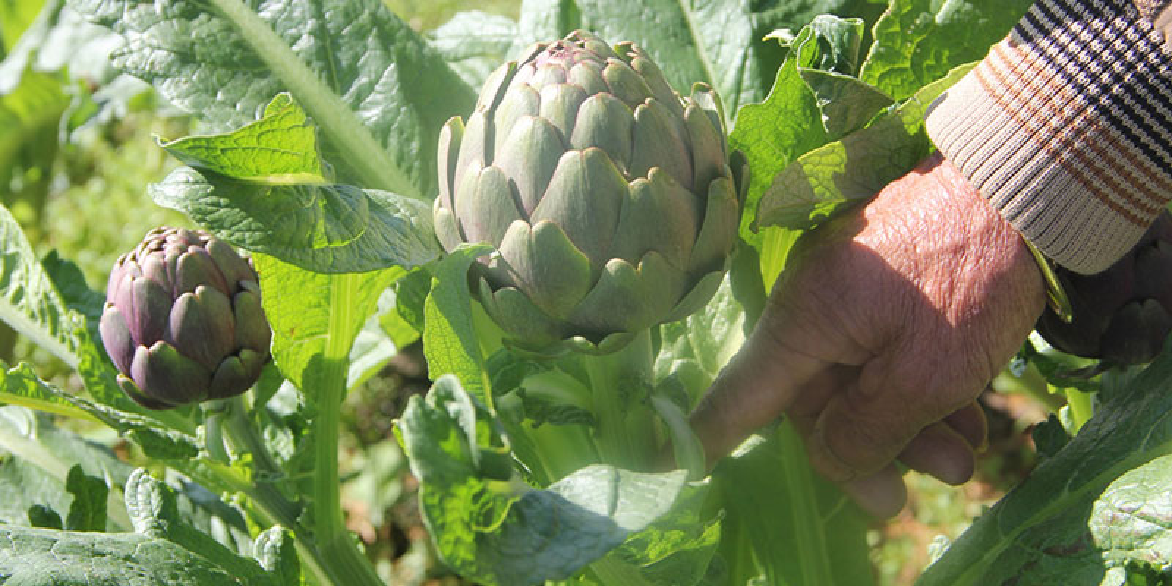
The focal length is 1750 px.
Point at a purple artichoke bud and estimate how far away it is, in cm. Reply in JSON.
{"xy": [183, 320], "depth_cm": 68.7}
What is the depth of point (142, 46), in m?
0.766
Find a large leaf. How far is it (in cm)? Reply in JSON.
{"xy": [292, 199], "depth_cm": 60.8}
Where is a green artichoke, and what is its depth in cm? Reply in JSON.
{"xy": [589, 195], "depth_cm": 60.3}
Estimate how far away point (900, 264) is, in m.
0.657
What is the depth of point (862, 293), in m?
0.657
